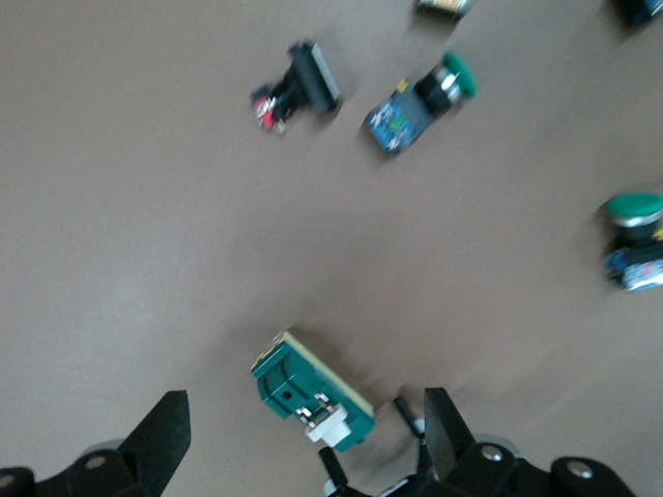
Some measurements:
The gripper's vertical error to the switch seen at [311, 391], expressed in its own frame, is 7.9 cm down.
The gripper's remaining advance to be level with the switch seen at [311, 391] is 16.5 cm.
